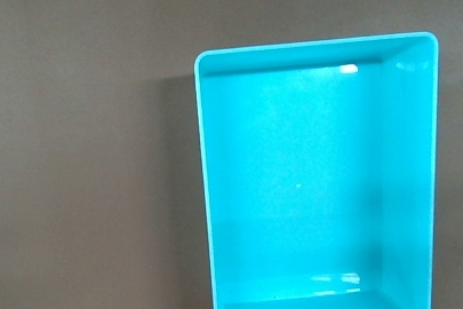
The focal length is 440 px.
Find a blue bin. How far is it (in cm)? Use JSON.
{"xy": [317, 131], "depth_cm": 54.3}
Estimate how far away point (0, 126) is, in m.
0.54
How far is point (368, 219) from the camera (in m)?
0.56
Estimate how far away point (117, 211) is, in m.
0.56
